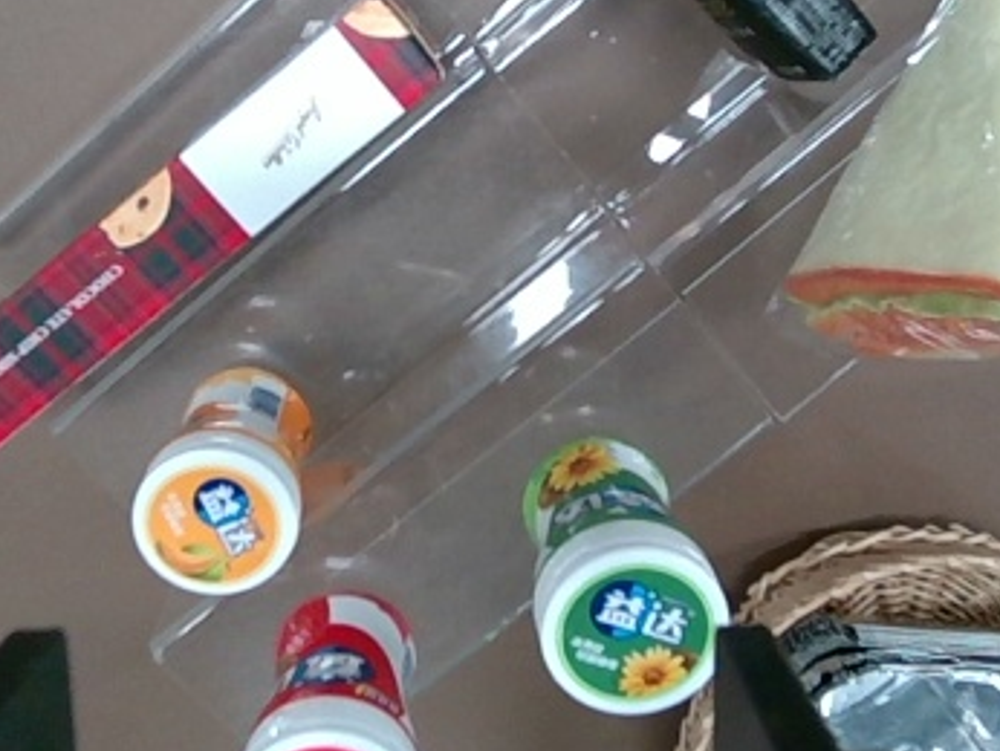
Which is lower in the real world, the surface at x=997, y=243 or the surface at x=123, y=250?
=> the surface at x=123, y=250
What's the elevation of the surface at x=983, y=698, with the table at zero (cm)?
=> 8.2 centimeters
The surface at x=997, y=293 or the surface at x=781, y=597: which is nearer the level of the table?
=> the surface at x=781, y=597
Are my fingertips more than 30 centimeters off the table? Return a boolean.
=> true
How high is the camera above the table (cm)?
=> 50.9 centimeters
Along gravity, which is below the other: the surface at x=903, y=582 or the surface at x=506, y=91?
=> the surface at x=506, y=91
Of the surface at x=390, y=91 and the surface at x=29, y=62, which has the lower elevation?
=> the surface at x=29, y=62
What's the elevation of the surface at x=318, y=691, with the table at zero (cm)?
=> 20.9 centimeters
